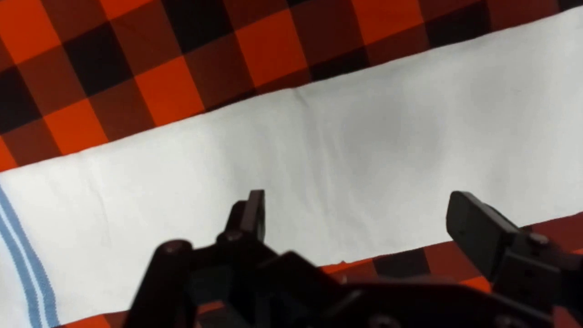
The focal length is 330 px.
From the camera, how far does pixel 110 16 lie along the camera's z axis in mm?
228

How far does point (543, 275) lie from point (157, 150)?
9.41 inches

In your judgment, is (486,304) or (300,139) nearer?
(486,304)

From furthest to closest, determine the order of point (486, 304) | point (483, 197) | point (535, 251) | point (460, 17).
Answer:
point (483, 197), point (460, 17), point (535, 251), point (486, 304)

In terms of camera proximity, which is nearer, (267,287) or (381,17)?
(267,287)

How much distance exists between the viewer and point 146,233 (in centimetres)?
27.4

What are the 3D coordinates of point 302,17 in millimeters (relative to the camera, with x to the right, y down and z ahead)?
(6, -98, 221)

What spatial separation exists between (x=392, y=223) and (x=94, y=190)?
23.6 cm

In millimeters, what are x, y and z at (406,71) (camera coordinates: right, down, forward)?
(77, -64, 226)

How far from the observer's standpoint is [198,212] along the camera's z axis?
0.871 feet

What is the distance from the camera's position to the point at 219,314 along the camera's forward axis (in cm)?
28.7

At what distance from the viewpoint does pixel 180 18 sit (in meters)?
0.23

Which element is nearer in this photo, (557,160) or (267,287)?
(267,287)

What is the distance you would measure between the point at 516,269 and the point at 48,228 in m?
0.32

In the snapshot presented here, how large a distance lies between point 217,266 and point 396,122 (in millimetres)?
171

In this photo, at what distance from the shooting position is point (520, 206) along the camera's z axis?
246mm

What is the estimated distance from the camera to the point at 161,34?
22.9 centimetres

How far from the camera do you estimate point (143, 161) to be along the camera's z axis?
256 millimetres

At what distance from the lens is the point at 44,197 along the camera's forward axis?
0.27m

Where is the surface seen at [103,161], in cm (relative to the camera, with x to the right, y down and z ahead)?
(-14.7, -0.3, 25.8)

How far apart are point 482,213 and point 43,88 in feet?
0.95

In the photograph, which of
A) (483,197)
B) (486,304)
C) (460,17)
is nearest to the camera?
(486,304)

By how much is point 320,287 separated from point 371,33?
18.6 cm
